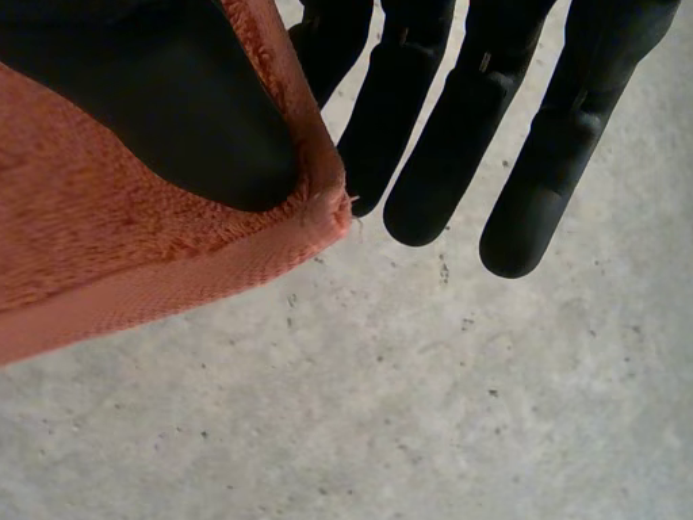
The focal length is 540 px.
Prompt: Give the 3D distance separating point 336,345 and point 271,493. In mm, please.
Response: 170mm

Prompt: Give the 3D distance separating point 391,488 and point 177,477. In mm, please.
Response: 248mm

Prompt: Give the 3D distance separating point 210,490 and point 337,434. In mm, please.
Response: 147mm

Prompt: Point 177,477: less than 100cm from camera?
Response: yes

